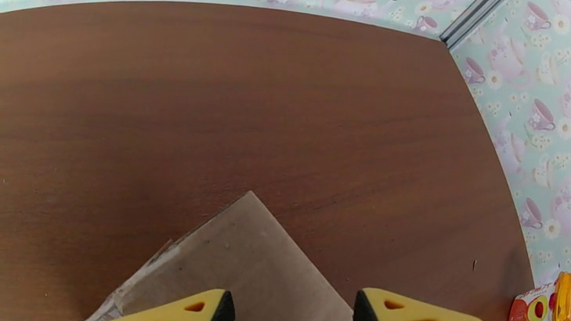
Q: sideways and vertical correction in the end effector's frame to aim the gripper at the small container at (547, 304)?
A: Right by 34.9 cm, down by 26.4 cm.
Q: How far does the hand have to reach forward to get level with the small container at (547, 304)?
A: 9.9 cm.
